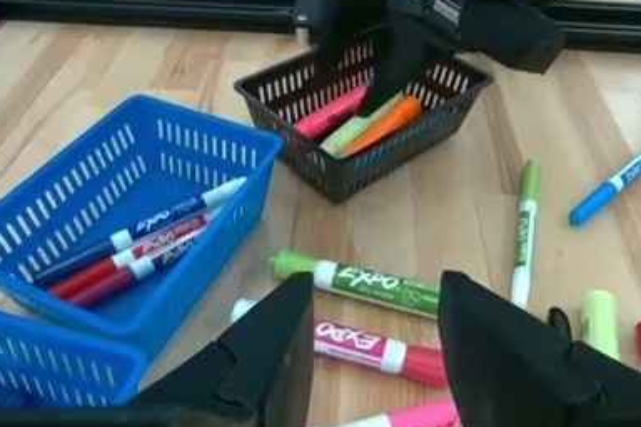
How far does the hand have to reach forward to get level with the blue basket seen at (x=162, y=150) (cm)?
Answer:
26.5 centimetres along the approach axis.
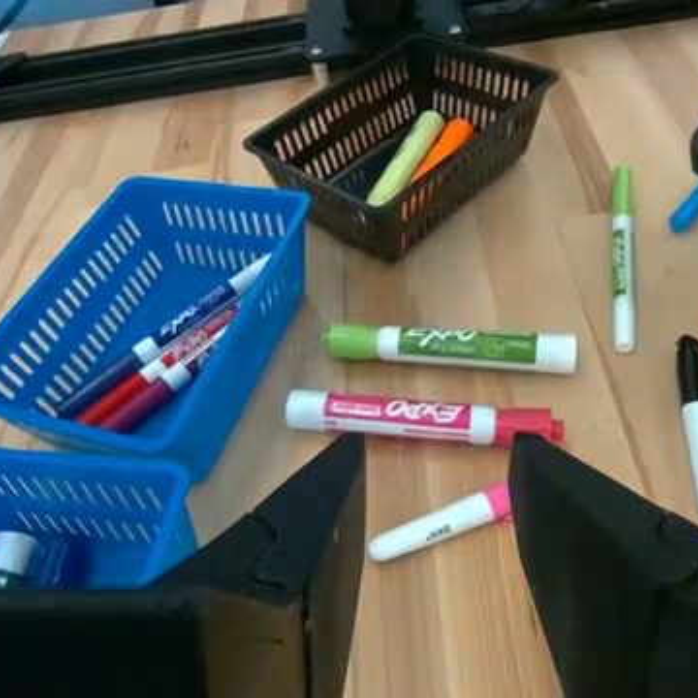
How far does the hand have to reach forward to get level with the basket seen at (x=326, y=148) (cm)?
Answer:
32.0 centimetres along the approach axis.
